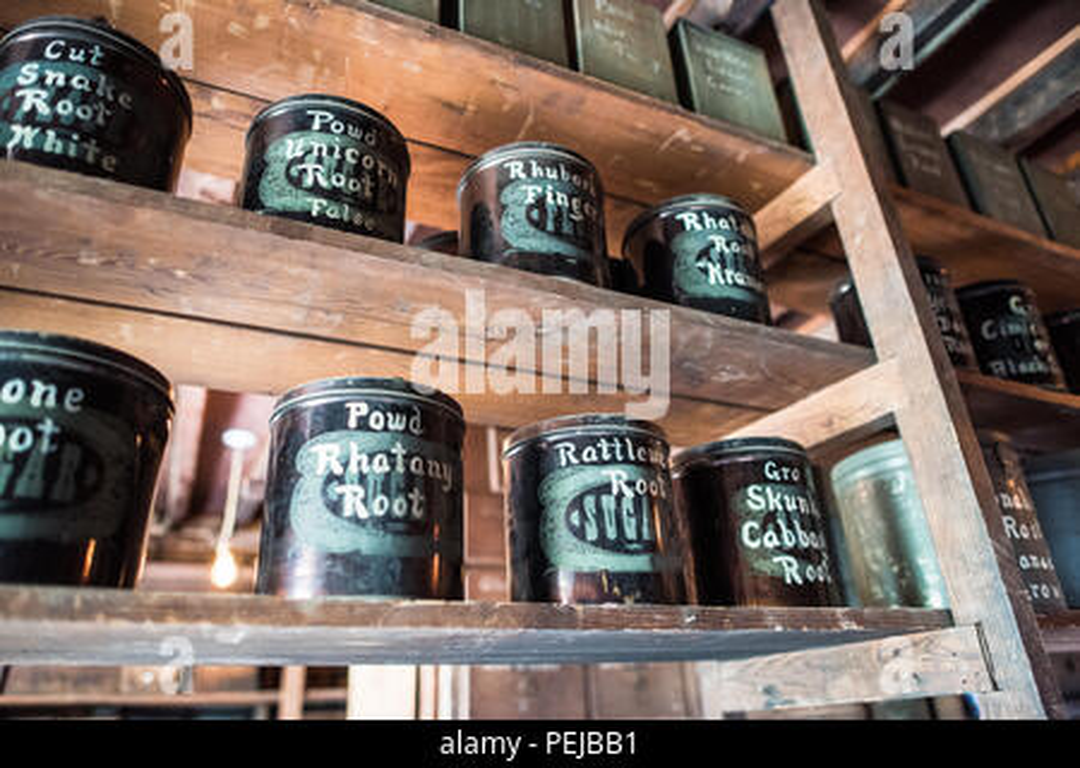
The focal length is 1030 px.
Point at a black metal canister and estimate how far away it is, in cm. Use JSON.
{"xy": [363, 493], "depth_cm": 84.7}
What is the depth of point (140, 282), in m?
0.972
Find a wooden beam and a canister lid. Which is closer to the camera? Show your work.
Wooden beam: at (850, 675), depth ≈ 118.4 cm
Canister lid: at (363, 390), depth ≈ 88.4 cm
Compare the depths: 88.4 < 118.4
Answer: canister lid
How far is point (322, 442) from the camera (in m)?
0.865
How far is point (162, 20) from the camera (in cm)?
109.0
